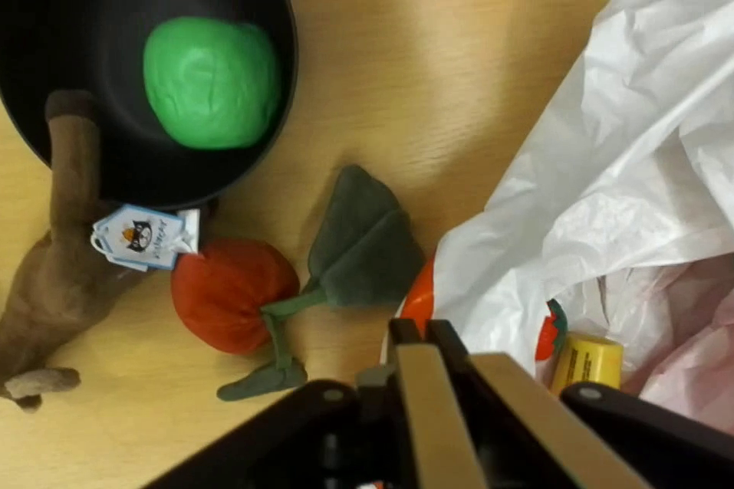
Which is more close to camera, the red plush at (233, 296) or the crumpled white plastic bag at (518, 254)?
The crumpled white plastic bag, by the look of it.
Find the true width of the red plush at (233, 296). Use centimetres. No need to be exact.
Around 6 centimetres, I'd say.
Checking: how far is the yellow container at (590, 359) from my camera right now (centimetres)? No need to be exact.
Its depth is about 38 centimetres.
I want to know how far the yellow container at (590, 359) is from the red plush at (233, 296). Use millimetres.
Looks like 241 millimetres.
